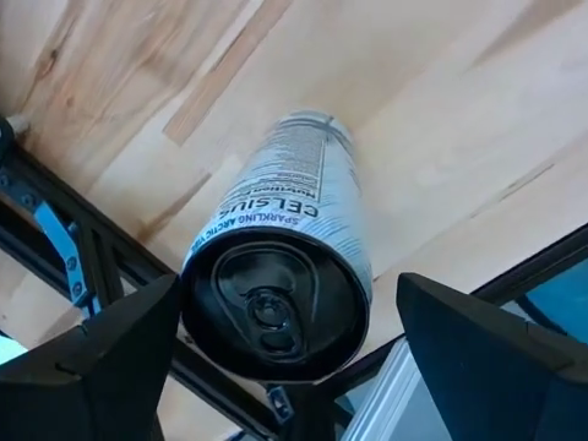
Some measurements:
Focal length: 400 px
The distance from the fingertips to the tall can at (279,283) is 0.5 cm.
